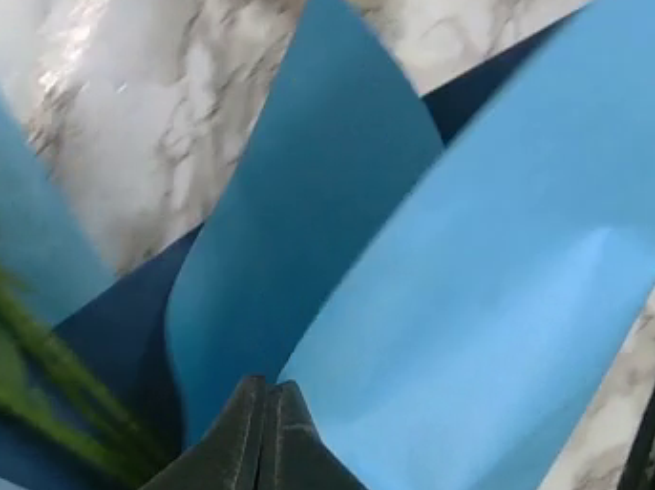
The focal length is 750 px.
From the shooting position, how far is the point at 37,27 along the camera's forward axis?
0.316 metres

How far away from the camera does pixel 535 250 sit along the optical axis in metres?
0.168

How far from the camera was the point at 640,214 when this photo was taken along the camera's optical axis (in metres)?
0.174

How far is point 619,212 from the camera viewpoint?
17.2 cm

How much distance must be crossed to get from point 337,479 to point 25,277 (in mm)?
221

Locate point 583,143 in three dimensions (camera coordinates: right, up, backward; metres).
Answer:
(0.054, 0.021, -0.160)

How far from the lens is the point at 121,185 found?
329 millimetres

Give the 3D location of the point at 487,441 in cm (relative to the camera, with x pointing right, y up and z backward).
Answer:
(3.8, -4.6, -17.5)

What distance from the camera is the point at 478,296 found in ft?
0.541

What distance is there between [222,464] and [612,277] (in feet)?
0.382

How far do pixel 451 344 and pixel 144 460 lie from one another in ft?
0.526

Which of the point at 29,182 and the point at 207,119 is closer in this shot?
the point at 29,182

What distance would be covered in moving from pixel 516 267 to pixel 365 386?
43 mm

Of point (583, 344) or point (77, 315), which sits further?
point (77, 315)

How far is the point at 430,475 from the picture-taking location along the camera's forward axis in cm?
17.0

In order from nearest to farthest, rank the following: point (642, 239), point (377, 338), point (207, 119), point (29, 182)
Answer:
point (377, 338), point (642, 239), point (29, 182), point (207, 119)

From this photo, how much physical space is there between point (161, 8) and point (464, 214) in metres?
0.233

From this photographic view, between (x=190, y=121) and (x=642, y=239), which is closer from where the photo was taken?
(x=642, y=239)

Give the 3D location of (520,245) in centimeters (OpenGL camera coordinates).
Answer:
(4.2, 0.0, -16.5)

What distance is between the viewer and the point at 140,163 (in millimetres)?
333

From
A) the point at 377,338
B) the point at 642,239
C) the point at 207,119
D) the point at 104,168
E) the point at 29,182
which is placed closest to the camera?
the point at 377,338

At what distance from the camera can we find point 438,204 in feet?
0.499

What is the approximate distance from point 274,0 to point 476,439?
0.844 feet
